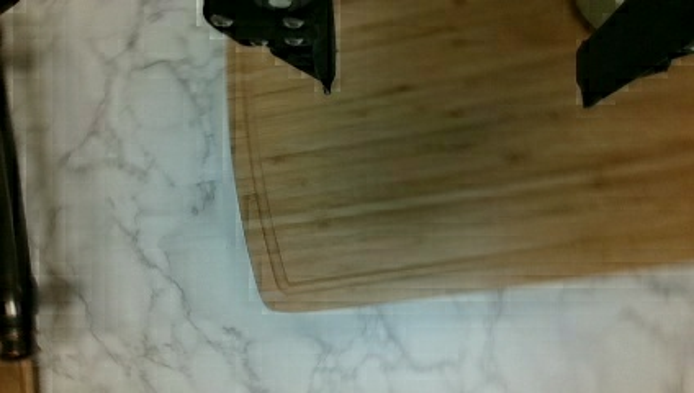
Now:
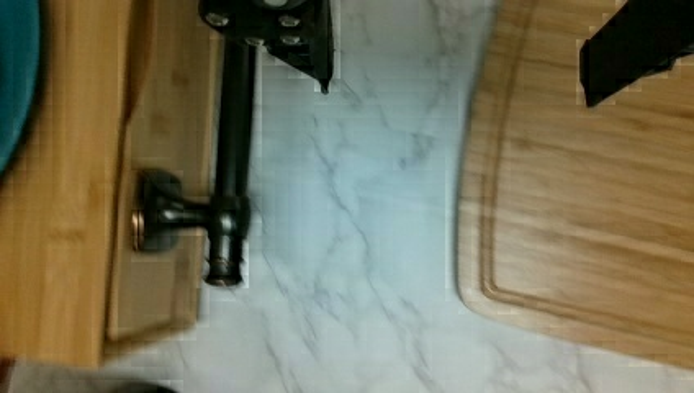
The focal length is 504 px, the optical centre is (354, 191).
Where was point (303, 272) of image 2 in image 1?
[131, 337]
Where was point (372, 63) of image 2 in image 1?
[148, 139]
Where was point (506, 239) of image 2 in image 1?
[288, 240]
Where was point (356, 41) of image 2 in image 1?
[130, 127]
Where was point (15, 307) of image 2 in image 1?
out of view
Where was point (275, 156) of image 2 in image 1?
[84, 243]
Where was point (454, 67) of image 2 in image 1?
[213, 121]
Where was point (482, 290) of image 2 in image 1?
[279, 290]
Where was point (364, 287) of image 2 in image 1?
[188, 329]
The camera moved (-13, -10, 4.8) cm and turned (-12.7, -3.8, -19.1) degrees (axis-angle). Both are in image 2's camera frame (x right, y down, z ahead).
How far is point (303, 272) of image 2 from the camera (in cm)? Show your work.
In image 1: (131, 337)
Lens distortion: small
Without the rotation = (131, 337) rotated by (12.7, 3.8, 19.1) degrees = (158, 150)
Shift in x = 158 − 303 = -145 px
Pixels from centre = 158 − 354 = -196 px
Depth = (focal length × move right − pixels from centre × move ahead) / shift = (504 × (-13) − (-196) × 4.8) / (-145) = (-6552 − (-940.8)) / (-145) = -5611.2 / (-145) = 38.7 cm
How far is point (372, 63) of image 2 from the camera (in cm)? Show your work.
In image 1: (148, 139)
Lens distortion: small
Without the rotation = (148, 139) rotated by (12.7, 3.8, 19.1) degrees = (222, -37)
Shift in x = 222 − 372 = -150 px
Pixels from centre = 222 − 354 = -132 px
Depth = (focal length × move right − pixels from centre × move ahead) / shift = (504 × (-13) − (-132) × 4.8) / (-150) = (-6552 − (-633.6)) / (-150) = -5918.4 / (-150) = 39.5 cm
